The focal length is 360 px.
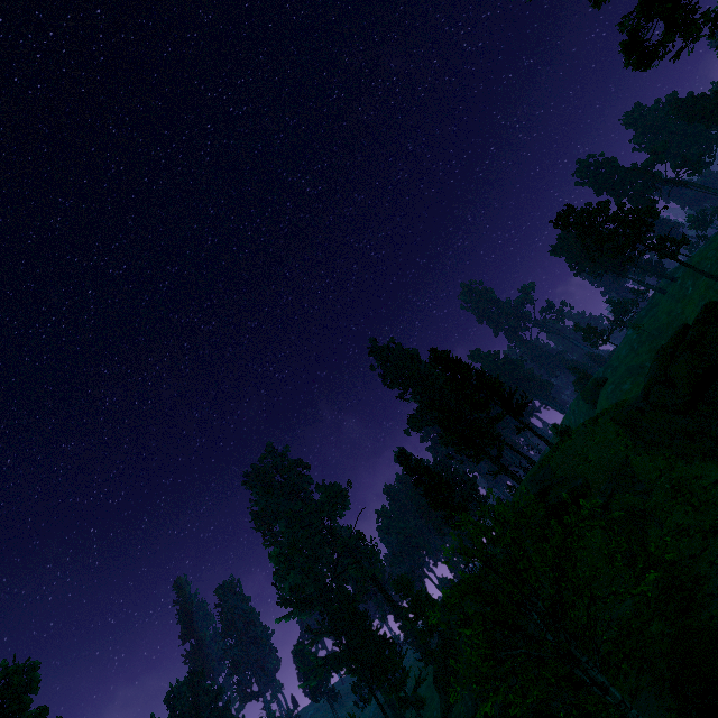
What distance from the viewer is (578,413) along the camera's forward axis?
79.2 m

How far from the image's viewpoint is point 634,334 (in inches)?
2813

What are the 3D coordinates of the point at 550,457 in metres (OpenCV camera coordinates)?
(16.75, 8.60, 31.44)

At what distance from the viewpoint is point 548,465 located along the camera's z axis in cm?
3080

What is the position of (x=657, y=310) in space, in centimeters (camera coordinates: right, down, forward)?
(5710, -932, 6856)

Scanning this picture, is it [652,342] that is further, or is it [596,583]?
[652,342]

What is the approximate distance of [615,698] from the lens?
11031mm

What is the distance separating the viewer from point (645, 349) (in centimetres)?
6300

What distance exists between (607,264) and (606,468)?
68.9 metres

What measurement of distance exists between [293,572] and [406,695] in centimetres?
2790

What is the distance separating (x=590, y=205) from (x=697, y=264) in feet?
83.7

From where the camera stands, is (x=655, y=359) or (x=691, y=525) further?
(x=655, y=359)

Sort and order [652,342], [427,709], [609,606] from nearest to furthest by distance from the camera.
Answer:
1. [609,606]
2. [652,342]
3. [427,709]

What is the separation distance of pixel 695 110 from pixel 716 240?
112 ft

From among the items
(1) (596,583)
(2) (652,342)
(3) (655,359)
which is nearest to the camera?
(1) (596,583)

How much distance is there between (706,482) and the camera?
783 inches

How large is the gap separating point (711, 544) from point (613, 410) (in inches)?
474

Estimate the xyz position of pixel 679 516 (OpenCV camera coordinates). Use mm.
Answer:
(18039, 8877, 20219)

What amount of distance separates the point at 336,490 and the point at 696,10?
242 ft

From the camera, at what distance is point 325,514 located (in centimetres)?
7469

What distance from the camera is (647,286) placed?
7238 cm

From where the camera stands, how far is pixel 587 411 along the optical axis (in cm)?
7512

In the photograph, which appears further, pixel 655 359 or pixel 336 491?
pixel 336 491
